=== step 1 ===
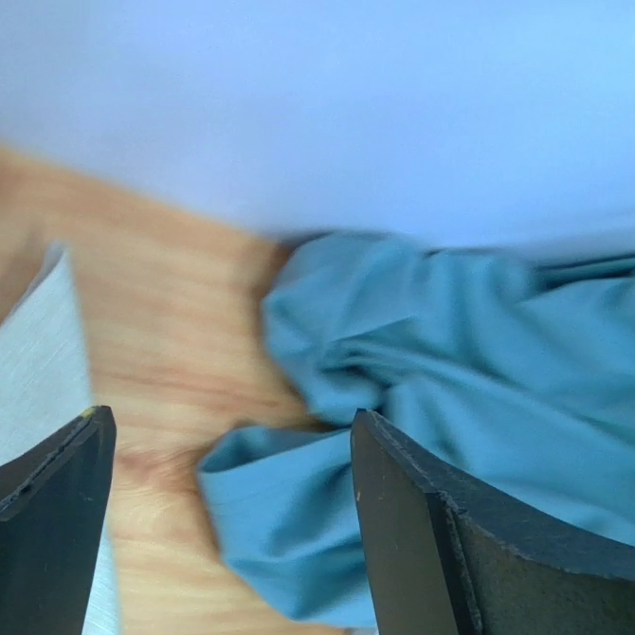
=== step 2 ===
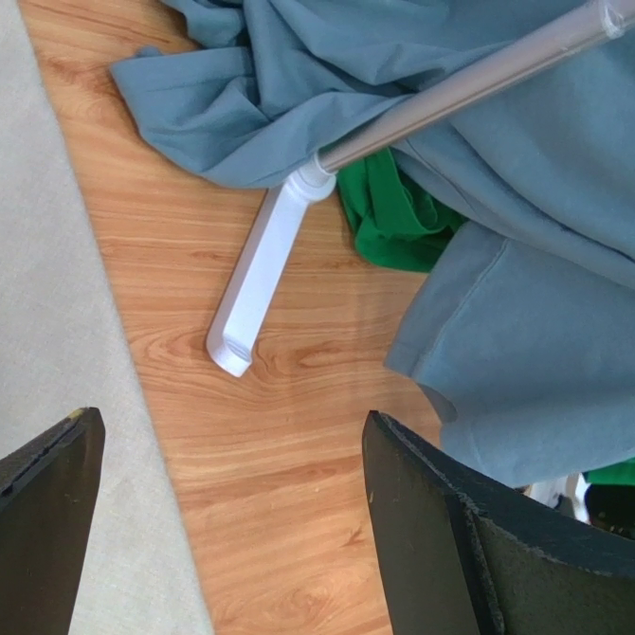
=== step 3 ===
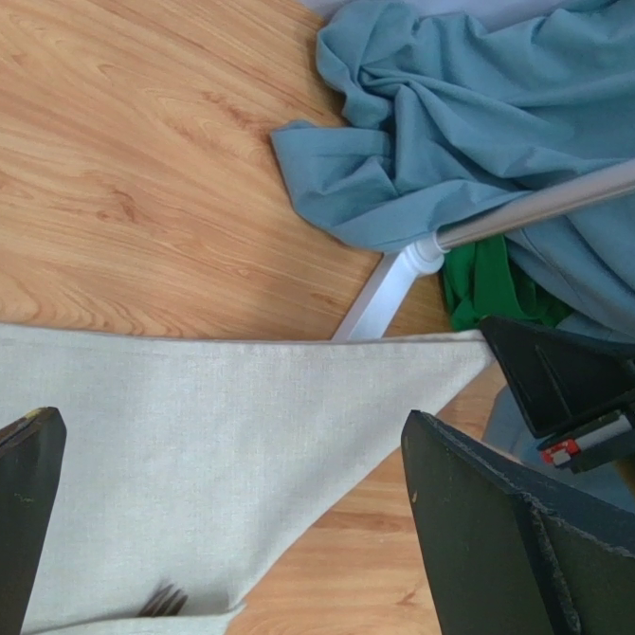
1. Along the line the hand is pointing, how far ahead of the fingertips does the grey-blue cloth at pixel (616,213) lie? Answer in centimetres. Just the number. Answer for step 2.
20
